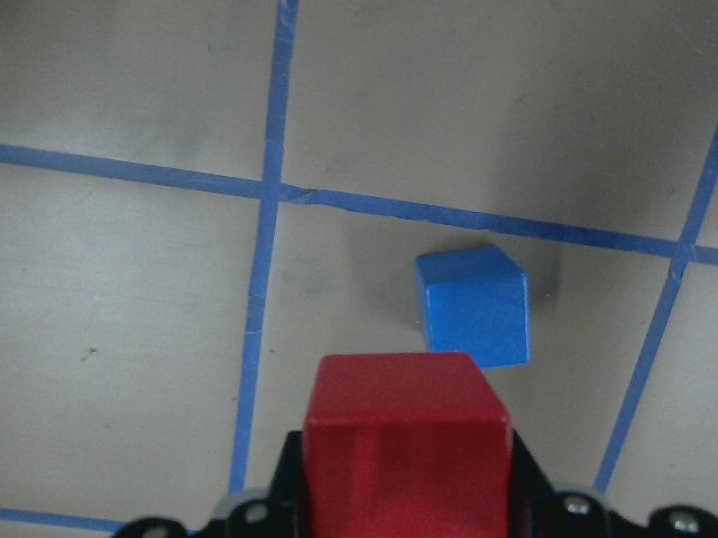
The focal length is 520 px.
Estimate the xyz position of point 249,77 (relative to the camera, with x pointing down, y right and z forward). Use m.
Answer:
(-0.098, -0.057, 0.266)

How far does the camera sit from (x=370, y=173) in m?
0.281

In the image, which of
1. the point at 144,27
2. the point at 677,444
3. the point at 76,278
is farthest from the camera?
the point at 677,444

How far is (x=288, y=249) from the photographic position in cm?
29.3

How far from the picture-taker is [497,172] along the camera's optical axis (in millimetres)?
283

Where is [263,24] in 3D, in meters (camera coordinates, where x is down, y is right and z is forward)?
(-0.122, -0.049, 0.259)

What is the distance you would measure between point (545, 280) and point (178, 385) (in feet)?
0.744

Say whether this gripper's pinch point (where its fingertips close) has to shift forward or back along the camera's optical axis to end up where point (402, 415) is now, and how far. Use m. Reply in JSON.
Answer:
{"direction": "back", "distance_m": 0.036}

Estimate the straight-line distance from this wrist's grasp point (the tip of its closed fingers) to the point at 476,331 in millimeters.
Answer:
108

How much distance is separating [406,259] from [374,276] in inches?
0.82

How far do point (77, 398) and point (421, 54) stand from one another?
0.924ft

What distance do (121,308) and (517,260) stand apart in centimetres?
22.9

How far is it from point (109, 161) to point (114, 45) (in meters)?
0.058

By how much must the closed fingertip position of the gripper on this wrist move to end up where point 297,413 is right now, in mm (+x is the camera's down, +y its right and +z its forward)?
(32, -51, 164)

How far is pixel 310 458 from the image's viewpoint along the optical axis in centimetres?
12.4

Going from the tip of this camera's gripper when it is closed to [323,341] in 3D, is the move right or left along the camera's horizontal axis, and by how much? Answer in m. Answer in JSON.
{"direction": "left", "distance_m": 0.034}

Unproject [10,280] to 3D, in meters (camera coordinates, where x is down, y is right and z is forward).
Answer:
(0.007, -0.199, 0.294)

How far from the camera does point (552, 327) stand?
311mm

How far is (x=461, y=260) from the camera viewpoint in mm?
278

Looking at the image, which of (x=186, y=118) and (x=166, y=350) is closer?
(x=186, y=118)

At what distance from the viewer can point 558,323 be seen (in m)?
0.310

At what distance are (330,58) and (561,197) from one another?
0.145 metres

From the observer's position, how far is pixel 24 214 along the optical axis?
28.3 centimetres

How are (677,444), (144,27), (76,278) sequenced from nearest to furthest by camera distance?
(144,27)
(76,278)
(677,444)

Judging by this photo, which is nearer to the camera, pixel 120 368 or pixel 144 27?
pixel 144 27

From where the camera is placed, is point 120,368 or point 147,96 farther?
point 120,368

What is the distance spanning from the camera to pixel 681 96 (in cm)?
27.3
